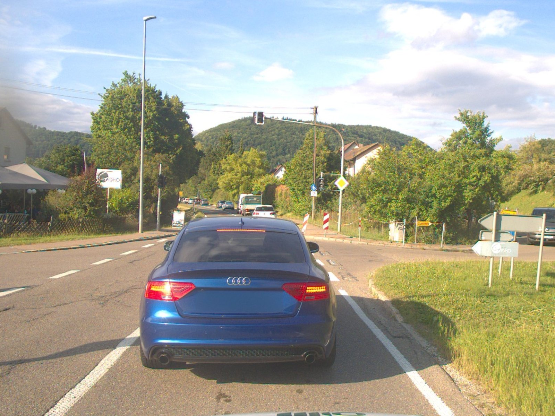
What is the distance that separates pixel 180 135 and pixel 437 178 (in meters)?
49.3

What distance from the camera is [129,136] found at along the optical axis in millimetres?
67712

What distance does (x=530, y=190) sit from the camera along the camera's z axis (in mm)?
67600

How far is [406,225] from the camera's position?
29.8 metres

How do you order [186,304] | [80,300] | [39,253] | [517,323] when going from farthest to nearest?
[39,253] > [80,300] > [517,323] > [186,304]

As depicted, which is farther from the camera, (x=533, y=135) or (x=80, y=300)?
(x=533, y=135)

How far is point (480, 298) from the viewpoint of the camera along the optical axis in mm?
9323

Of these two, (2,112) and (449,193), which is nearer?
(449,193)

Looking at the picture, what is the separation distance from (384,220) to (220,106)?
2364cm

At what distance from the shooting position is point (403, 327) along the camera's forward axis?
24.0 feet

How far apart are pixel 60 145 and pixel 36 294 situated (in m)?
42.8

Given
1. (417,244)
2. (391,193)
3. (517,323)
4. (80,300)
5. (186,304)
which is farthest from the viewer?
(391,193)

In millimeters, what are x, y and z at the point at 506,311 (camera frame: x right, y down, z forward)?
(3398, 1463, 8247)

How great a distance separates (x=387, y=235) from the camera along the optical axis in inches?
1219

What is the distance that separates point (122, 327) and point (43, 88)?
4109 cm

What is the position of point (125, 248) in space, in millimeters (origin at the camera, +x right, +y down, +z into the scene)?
(-5640, 1445, 20989)

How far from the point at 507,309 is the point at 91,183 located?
24.2 metres

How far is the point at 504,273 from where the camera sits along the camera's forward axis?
14247mm

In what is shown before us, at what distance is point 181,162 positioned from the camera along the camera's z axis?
71653 mm

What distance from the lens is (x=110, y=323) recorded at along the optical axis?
290 inches

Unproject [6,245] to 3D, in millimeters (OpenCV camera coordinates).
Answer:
(-9929, 1328, 20785)

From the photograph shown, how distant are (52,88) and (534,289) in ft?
133

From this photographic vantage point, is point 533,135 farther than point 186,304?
Yes
